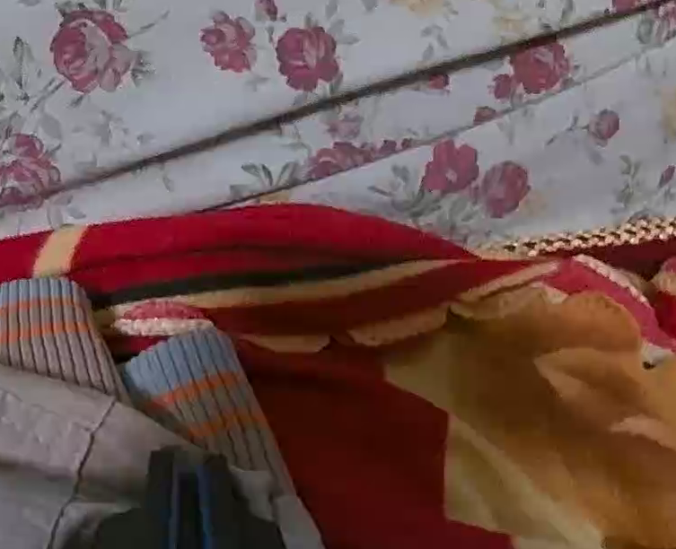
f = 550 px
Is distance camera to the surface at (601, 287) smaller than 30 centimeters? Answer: Yes.
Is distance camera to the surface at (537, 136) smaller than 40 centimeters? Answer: Yes.
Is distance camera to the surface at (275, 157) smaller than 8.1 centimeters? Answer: No.
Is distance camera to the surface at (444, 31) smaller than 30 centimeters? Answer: Yes.
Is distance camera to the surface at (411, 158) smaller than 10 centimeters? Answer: No.
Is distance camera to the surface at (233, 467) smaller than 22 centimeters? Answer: Yes.
